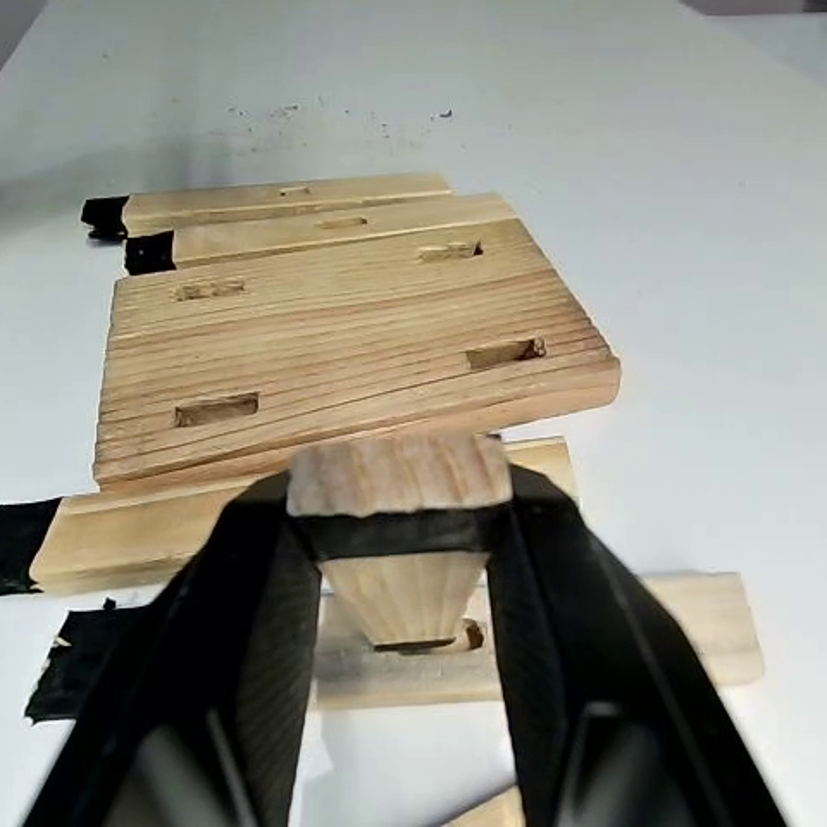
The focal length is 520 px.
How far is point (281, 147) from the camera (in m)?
0.41
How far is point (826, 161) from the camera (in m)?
0.39
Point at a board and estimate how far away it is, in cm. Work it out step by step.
Position in the image: (242, 362)
Opposite edges: (102, 389), (585, 314)
Apparent size = √((585 − 102)² + (389 − 314)²) = 489 px
Real size ≈ 22.6 cm
Distance from the camera = focal length × real size / apparent size = 520 × 22.6 / 489 = 24.0 cm
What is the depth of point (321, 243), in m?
0.30
